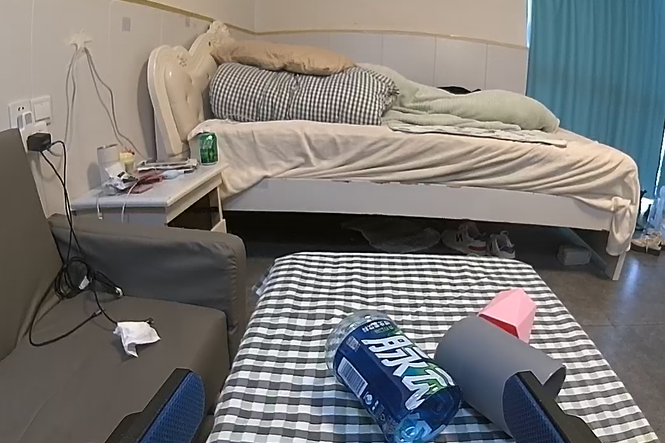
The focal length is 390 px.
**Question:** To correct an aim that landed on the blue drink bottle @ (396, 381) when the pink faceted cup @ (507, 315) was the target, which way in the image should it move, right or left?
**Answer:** Right

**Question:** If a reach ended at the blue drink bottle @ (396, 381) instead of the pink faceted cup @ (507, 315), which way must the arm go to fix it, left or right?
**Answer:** Right

